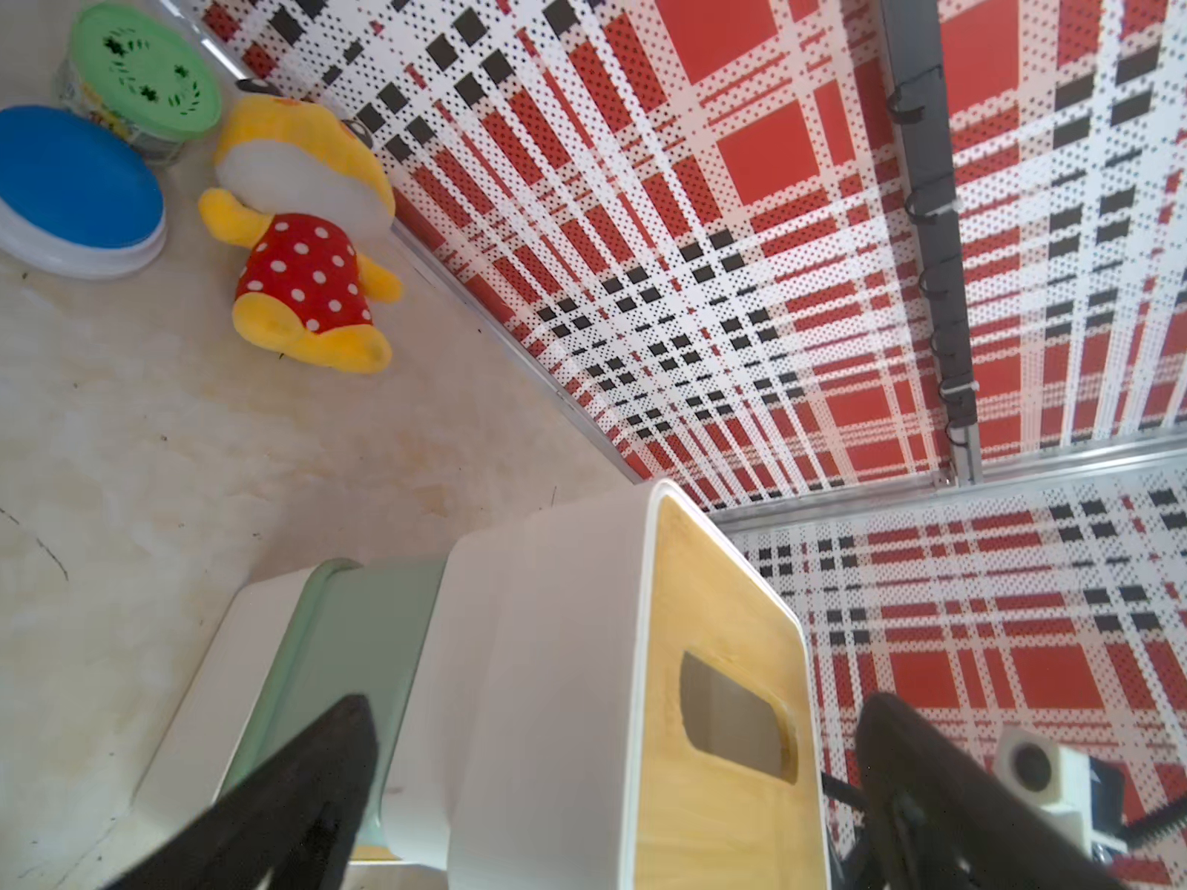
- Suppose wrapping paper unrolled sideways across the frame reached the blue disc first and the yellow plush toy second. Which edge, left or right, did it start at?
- Left
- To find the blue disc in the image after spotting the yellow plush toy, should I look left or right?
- Left
